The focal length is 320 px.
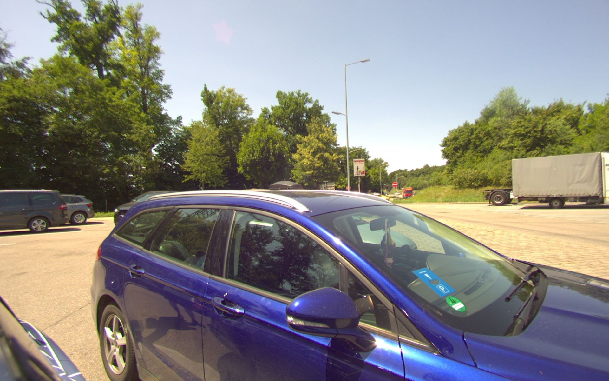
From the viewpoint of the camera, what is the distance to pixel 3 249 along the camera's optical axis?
8.84 metres

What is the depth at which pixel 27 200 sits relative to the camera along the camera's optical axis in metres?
12.4

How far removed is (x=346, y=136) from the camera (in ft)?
89.2

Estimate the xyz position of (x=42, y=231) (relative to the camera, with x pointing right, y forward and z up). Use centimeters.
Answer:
(-1032, 1271, -164)

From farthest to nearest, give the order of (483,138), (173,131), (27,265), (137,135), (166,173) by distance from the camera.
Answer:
1. (483,138)
2. (173,131)
3. (166,173)
4. (137,135)
5. (27,265)

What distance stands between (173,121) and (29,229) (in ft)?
110

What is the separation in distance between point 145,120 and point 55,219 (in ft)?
69.0

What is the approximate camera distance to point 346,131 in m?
27.2

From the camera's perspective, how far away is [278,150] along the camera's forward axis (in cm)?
3507

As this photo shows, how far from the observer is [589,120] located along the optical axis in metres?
36.1

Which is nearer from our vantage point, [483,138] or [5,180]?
[5,180]

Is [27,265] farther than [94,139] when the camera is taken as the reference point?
No

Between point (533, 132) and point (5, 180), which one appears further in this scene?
point (533, 132)

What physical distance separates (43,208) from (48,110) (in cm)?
1906

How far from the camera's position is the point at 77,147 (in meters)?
26.0

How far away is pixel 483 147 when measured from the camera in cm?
4407

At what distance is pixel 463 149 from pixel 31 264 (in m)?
49.5

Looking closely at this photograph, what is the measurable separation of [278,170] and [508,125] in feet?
112

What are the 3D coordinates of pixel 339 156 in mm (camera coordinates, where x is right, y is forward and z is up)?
(3004, 23931, 2429)

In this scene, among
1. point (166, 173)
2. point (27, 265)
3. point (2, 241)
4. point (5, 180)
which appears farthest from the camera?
point (166, 173)

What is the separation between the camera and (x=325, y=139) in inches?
967

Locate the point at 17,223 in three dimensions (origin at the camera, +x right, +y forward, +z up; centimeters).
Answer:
(-1089, 1222, -125)

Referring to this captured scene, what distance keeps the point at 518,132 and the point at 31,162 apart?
46081 mm
